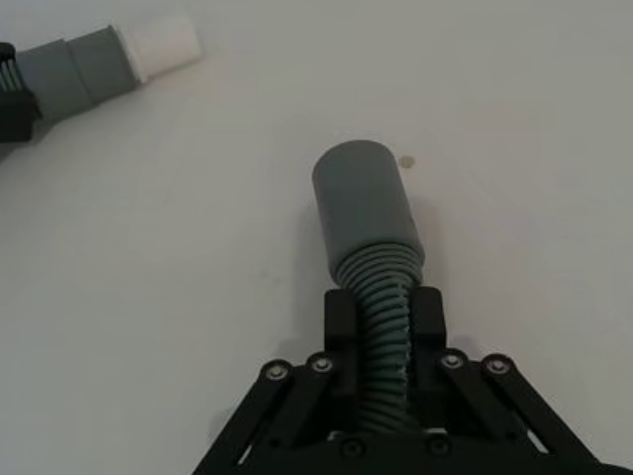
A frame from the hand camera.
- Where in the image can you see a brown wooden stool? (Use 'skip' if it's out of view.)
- skip
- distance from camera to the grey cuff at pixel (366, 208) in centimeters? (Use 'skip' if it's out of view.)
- 17.6 centimeters
